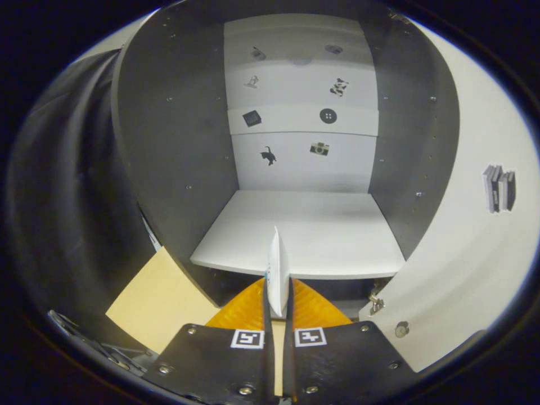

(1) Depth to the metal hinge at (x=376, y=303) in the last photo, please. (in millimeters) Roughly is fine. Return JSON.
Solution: {"result_mm": 237}
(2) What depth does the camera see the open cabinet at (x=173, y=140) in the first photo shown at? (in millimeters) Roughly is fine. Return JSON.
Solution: {"result_mm": 220}
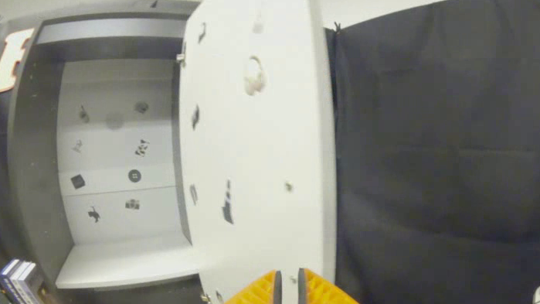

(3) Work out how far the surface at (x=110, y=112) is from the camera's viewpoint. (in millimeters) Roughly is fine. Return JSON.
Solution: {"result_mm": 623}
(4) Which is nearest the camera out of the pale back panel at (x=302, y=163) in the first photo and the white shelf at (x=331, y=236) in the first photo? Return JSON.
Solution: {"result": "white shelf"}
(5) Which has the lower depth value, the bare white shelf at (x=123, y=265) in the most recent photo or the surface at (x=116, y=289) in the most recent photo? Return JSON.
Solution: {"result": "bare white shelf at (x=123, y=265) in the most recent photo"}
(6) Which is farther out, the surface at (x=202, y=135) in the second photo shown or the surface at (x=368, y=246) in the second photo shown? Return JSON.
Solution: {"result": "surface at (x=368, y=246) in the second photo shown"}
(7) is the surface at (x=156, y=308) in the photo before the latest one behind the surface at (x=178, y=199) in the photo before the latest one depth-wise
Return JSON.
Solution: {"result": true}
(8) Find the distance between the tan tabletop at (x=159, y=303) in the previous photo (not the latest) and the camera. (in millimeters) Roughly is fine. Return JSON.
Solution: {"result_mm": 449}
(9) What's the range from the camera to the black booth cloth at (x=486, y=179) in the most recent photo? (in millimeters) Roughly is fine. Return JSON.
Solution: {"result_mm": 568}
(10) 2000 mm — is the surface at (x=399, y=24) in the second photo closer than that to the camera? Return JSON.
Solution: {"result": true}
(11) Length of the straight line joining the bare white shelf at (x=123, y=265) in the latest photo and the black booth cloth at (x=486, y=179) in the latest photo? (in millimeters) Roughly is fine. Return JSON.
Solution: {"result_mm": 1028}
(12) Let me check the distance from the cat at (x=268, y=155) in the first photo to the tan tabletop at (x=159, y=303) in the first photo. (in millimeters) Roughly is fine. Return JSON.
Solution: {"result_mm": 639}
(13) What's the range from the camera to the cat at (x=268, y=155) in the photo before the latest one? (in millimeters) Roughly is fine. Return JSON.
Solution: {"result_mm": 417}
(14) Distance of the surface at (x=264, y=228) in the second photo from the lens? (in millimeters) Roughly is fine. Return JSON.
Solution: {"result_mm": 225}
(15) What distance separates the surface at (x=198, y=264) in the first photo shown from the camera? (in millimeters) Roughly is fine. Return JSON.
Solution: {"result_mm": 261}
